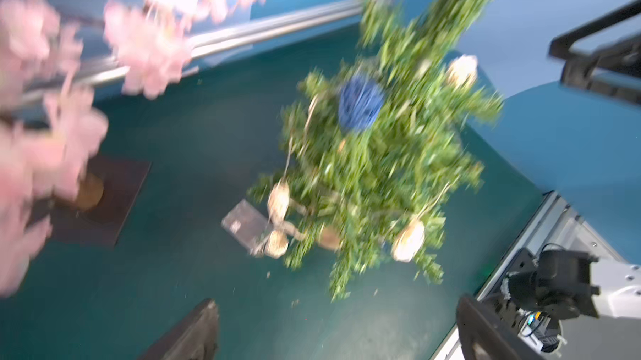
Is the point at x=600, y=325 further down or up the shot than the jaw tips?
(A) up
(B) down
B
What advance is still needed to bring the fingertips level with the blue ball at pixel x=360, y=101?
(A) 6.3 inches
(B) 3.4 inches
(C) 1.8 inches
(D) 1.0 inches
B
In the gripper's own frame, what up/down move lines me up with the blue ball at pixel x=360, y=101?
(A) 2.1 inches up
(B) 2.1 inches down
A
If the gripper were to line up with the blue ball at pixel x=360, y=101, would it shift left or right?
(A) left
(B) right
B
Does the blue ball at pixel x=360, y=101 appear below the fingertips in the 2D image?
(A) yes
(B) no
B
